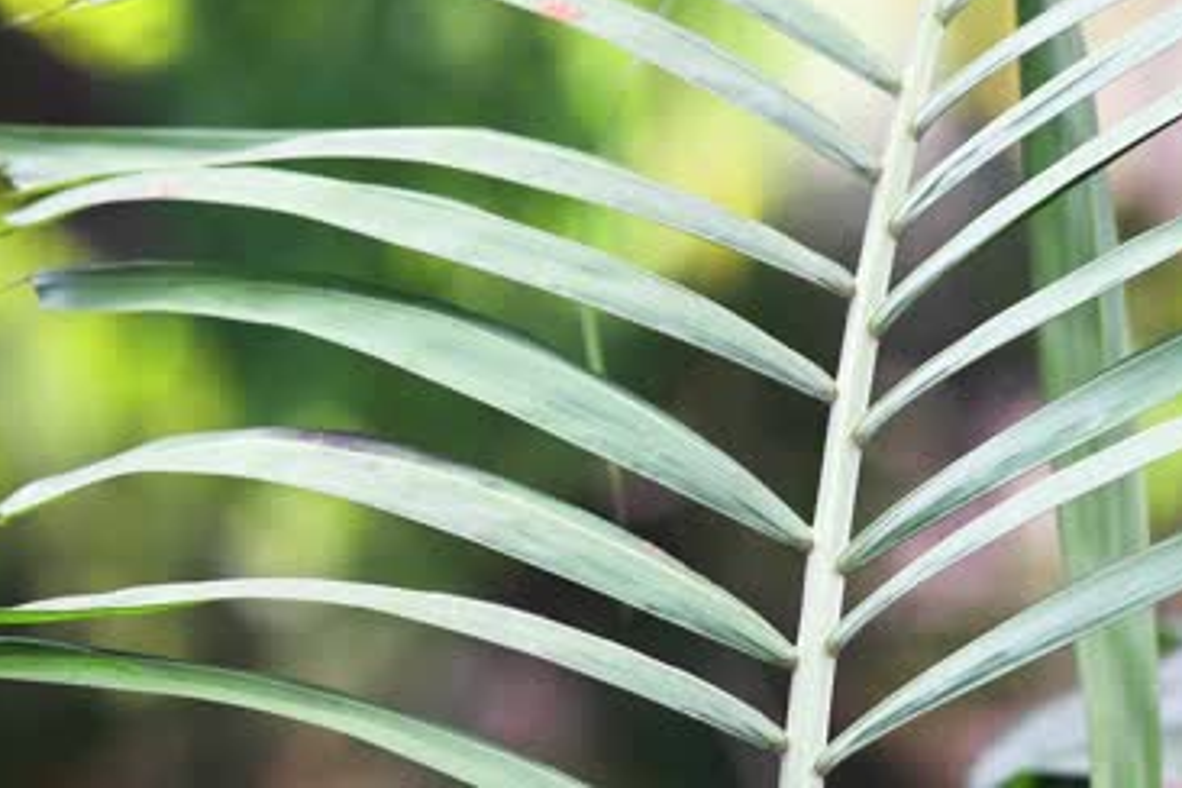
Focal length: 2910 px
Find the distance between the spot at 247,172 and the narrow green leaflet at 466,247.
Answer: 7cm
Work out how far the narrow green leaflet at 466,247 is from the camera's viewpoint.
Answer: 84cm
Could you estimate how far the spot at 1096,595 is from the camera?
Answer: 77cm
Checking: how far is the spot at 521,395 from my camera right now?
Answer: 82cm
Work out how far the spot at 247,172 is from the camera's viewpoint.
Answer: 84cm
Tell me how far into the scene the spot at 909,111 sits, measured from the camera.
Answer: 93cm
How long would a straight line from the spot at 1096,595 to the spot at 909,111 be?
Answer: 21cm
